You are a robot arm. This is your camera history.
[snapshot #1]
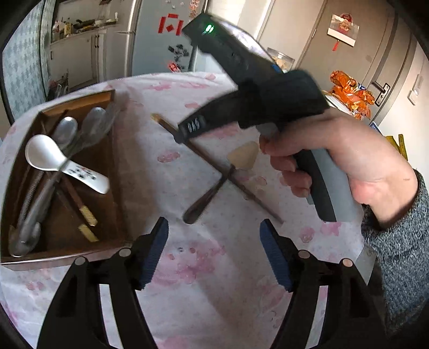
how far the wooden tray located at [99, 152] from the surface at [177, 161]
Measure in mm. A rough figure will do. 104 millimetres
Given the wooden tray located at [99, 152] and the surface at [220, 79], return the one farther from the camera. the surface at [220, 79]
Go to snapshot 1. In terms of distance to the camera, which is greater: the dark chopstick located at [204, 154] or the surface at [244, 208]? the dark chopstick located at [204, 154]
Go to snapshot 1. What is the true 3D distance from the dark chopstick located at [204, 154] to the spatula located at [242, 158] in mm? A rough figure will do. 55 millimetres
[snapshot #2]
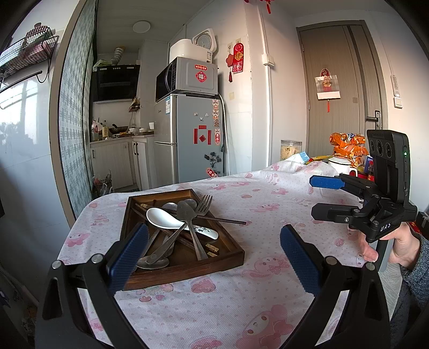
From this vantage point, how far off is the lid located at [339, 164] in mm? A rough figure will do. 422 millimetres
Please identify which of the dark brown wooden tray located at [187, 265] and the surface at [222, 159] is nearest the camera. the dark brown wooden tray located at [187, 265]
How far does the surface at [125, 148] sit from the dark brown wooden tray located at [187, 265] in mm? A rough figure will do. 2116 millimetres
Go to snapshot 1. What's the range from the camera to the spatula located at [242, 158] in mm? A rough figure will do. 231 millimetres
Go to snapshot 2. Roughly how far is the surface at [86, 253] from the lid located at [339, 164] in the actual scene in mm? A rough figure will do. 700 millimetres
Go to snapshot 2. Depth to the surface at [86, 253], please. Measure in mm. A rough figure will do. 206 millimetres
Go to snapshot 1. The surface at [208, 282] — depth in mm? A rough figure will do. 124 millimetres
